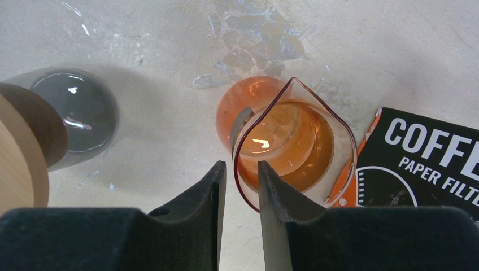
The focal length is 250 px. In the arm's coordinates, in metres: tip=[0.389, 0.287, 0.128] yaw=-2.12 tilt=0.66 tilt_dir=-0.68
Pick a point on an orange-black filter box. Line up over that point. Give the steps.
Orange-black filter box: pixel (418, 169)
Going straight down, the gripper lands at: (231, 128)
Gap right in the picture ~ 0.161 m
Gap up in the picture ~ -0.027 m
Picture right, in the arm's axes = (cos(yaw), sin(yaw)) = (cos(-2.12), sin(-2.12)) = (-0.522, -0.853)
Picture up, in the arm's axes = (-sin(yaw), cos(yaw)) = (0.853, -0.522)
Move = gap right * picture right + gap up * picture up = 0.161 * (-0.522, -0.853) + (-0.027) * (0.853, -0.522) = (-0.107, -0.123) m
Goal = tip + move = (0.389, 0.287) + (-0.107, -0.123) = (0.282, 0.164) m
Length of the move = sqrt((-0.107)**2 + (-0.123)**2) = 0.163 m
Lined up before moving (within 0.02 m)? 0.163 >= 0.02, so no
